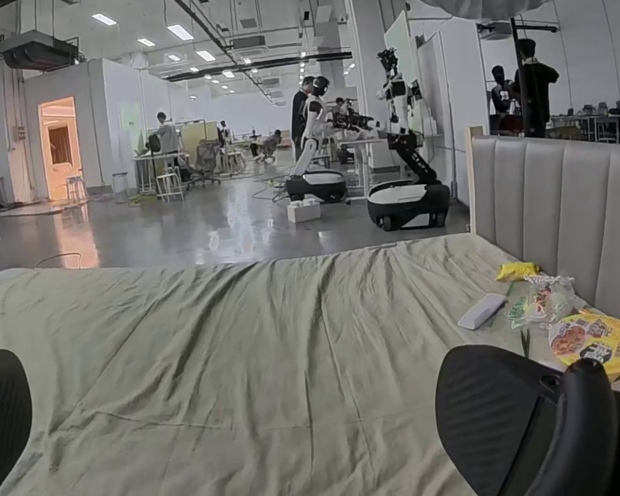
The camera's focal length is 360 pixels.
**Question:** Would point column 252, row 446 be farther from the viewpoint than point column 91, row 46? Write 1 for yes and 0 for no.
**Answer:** 0

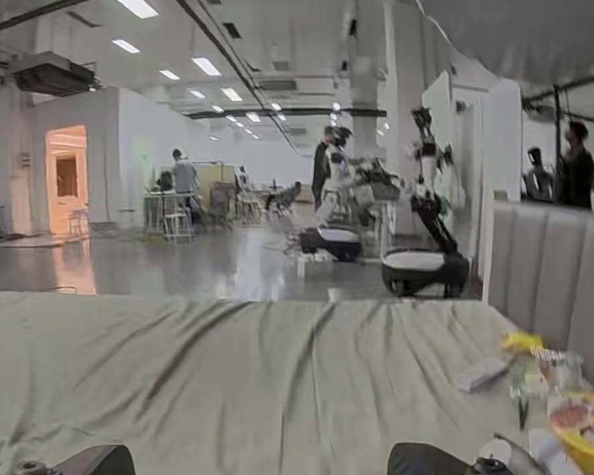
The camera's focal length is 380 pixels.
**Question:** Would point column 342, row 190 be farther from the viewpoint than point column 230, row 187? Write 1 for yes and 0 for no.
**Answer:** 0

